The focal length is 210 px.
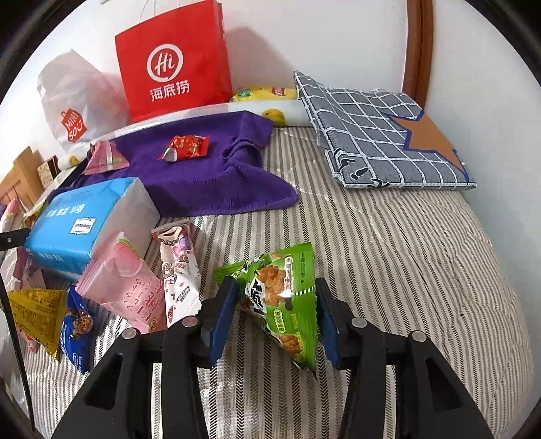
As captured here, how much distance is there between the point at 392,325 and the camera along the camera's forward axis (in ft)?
0.378

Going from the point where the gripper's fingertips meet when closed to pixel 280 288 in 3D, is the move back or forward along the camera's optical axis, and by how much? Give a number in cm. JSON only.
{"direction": "back", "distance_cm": 3.2}

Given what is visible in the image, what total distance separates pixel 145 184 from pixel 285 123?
0.256 meters

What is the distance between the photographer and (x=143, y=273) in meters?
0.109

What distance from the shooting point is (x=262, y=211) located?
0.191 metres

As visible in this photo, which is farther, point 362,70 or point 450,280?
point 362,70

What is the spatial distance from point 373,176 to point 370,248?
8.2 cm

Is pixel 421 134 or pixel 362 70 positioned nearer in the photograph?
pixel 421 134

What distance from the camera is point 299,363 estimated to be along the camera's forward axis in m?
0.096

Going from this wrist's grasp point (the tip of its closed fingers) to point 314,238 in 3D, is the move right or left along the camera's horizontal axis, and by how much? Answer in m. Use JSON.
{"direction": "right", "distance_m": 0.032}

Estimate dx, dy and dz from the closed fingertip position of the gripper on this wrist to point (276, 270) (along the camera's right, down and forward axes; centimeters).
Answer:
(0.0, -1.6, -2.6)

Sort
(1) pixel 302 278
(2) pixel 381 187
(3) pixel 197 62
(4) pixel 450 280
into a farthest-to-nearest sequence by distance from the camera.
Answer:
(3) pixel 197 62
(2) pixel 381 187
(4) pixel 450 280
(1) pixel 302 278

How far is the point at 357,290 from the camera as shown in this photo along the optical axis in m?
0.137

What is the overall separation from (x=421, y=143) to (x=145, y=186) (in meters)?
0.378

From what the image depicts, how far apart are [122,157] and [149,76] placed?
0.616ft

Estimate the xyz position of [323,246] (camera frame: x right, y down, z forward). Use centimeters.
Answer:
(3.9, 1.3, 16.3)

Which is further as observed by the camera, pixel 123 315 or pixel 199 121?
pixel 199 121

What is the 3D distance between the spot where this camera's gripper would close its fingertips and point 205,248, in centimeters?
7.1

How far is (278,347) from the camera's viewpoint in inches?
4.35

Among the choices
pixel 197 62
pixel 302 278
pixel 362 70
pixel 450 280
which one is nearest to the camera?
pixel 302 278

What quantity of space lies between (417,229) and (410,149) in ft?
0.472

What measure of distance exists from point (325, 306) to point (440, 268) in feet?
0.452

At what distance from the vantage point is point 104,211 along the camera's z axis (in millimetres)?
113

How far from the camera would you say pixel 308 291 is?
0.305 feet

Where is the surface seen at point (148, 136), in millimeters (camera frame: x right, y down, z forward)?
(-231, -172, 303)

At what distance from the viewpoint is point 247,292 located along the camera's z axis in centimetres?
10.6

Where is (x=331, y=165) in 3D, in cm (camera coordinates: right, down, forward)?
(6.7, -7.7, 23.2)
